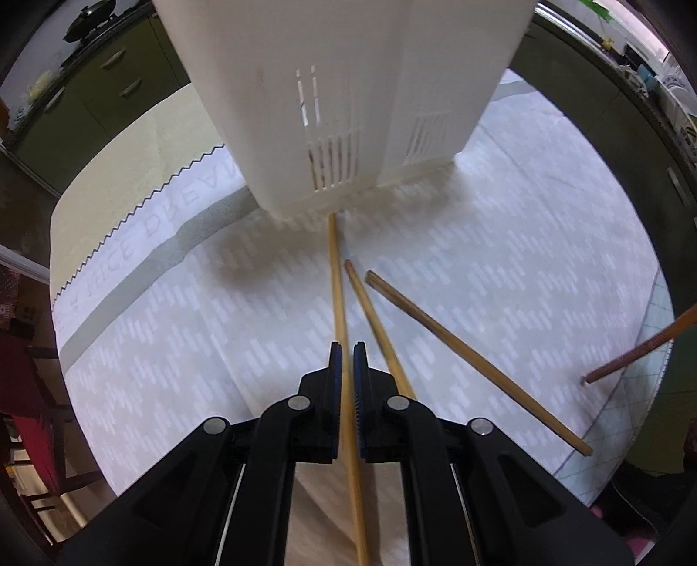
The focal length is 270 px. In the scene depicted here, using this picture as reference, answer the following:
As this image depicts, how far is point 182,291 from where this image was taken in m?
0.144

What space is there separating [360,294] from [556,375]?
0.144 metres

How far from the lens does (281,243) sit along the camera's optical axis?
0.151m

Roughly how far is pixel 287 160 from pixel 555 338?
0.623 feet

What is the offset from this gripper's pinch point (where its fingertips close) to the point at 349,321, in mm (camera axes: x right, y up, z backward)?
(2, 16, -10)

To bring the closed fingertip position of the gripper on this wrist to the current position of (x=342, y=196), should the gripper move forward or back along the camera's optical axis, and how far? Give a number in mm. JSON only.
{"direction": "forward", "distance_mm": 22}

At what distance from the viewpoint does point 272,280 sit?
0.146 metres

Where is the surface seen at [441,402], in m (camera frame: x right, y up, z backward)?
(0.052, -0.063, -0.129)

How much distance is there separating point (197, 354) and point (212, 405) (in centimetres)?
3.1

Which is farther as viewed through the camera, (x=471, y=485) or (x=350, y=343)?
(x=350, y=343)

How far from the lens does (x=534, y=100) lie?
0.201 m

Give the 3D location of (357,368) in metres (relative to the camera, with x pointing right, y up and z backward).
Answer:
(0.004, -0.032, -0.101)

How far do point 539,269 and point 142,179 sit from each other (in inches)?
12.56

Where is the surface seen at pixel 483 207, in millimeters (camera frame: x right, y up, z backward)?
(92, 53, -158)

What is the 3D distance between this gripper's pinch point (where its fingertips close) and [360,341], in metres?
0.012

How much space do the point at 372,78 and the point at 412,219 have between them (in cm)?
9.3

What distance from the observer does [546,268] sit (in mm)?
148

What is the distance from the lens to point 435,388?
13.1 centimetres

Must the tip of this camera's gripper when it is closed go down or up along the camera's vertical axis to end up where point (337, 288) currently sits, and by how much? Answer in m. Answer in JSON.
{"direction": "up", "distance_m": 0.034}

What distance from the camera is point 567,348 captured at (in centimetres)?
13.5

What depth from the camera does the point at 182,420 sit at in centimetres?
12.5

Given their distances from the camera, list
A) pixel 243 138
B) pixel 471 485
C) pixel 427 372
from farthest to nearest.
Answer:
pixel 427 372
pixel 243 138
pixel 471 485

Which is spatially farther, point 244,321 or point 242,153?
point 244,321

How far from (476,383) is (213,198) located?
0.202 meters

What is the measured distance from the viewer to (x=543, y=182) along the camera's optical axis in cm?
16.6

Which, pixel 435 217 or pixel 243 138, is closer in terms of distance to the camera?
pixel 243 138

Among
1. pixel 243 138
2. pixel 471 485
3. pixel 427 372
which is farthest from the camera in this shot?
pixel 427 372
